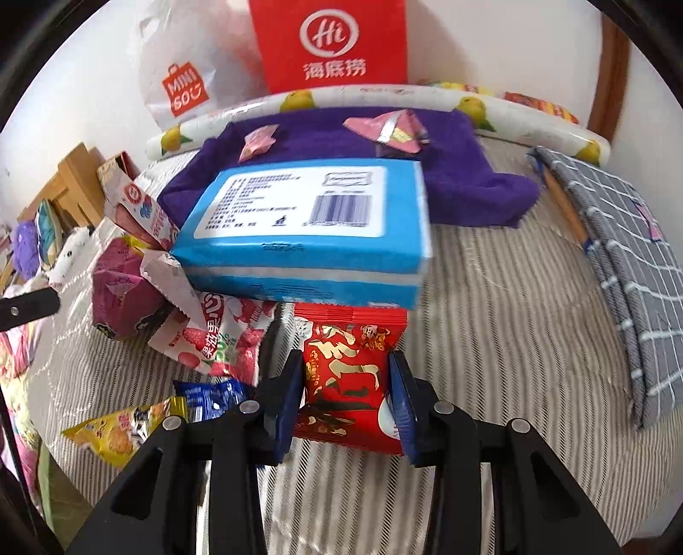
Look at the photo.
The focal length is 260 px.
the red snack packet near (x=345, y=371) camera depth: 0.10 m
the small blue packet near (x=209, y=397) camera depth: 0.12 m
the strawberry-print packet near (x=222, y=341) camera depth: 0.14 m
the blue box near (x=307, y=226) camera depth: 0.13 m
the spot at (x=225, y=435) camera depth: 0.06 m
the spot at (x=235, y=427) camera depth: 0.06 m
